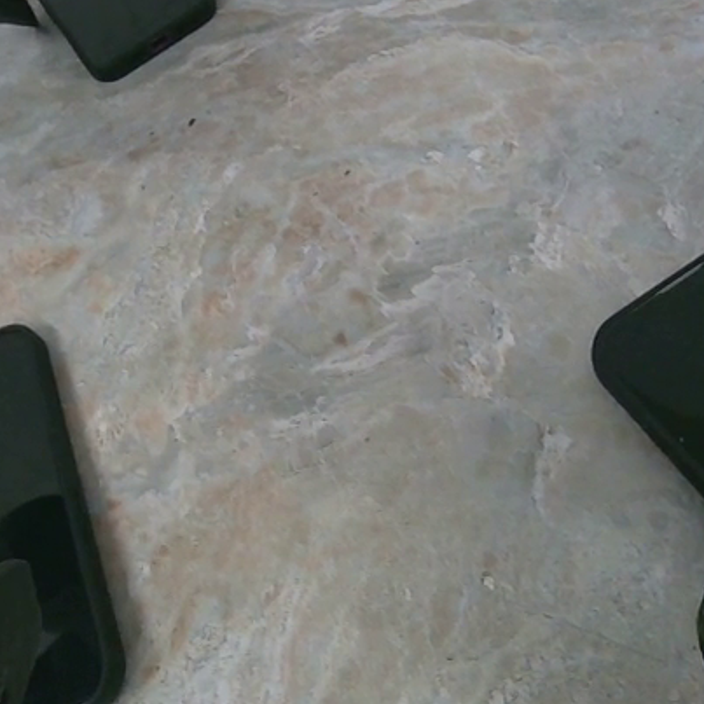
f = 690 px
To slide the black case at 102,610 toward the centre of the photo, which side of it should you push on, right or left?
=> left
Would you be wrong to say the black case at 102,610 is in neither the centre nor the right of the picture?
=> no
